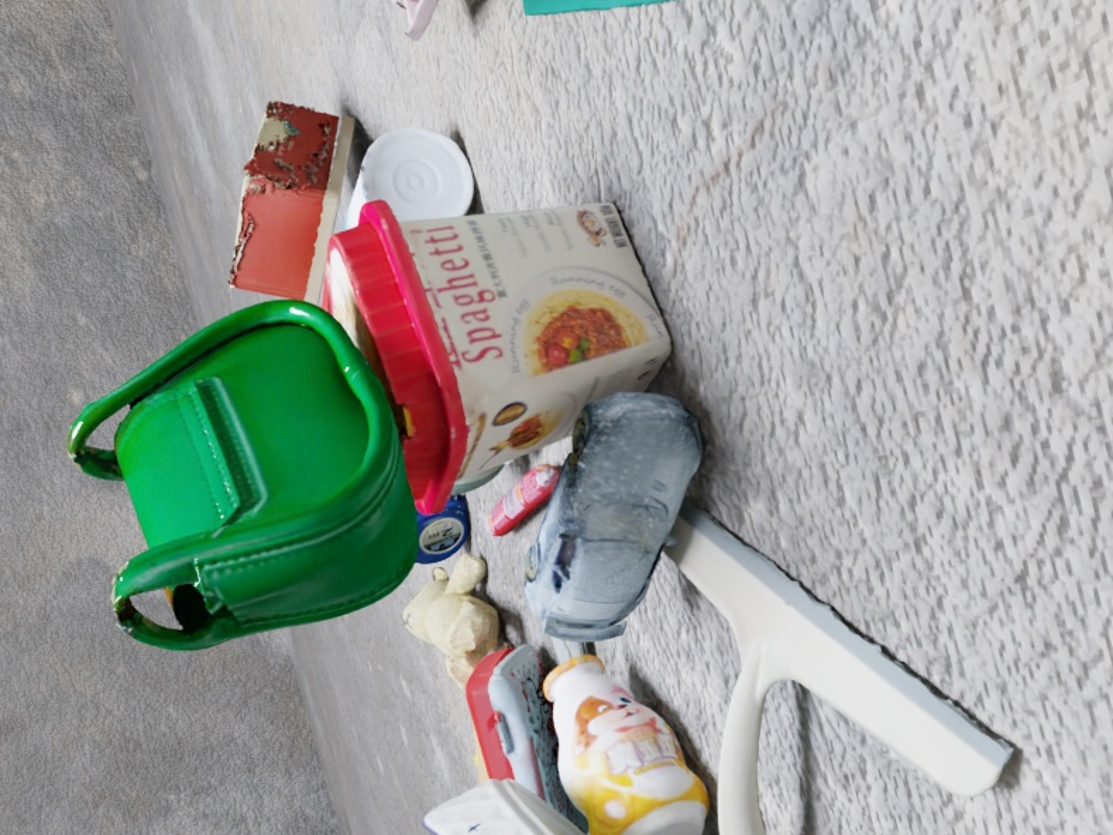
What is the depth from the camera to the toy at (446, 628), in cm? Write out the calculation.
Opposite edges: (431, 571), (498, 647)
True size across the line of sight ≈ 7.3 cm
Size in the image = √((498 − 431)² + (647 − 571)²) = 101 px
Focal length ≈ 1290 px
Depth = focal length × true size ÷ size in the image = 1290 × 7.3 ÷ 101 = 93.2 cm
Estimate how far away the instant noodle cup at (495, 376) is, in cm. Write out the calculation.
Opposite edges: (372, 200), (498, 467)
True size across the line of sight ≈ 12.8 cm
Size in the image = √((498 − 372)² + (467 − 200)²) = 295 px
Depth = focal length × true size ÷ size in the image = 1290 × 12.8 ÷ 295 = 56.0 cm
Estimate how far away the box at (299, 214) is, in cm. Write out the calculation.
Opposite edges: (308, 107), (268, 296)
True size across the line of sight ≈ 13.3 cm
Size in the image = √((308 − 268)² + (296 − 107)²) = 193 px
Depth = focal length × true size ÷ size in the image = 1290 × 13.3 ÷ 193 = 88.9 cm
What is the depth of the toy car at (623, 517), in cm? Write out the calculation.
Opposite edges: (655, 393), (564, 639)
True size across the line of sight ≈ 11.1 cm
Size in the image = √((655 − 564)² + (639 − 393)²) = 262 px
Depth = focal length × true size ÷ size in the image = 1290 × 11.1 ÷ 262 = 54.7 cm
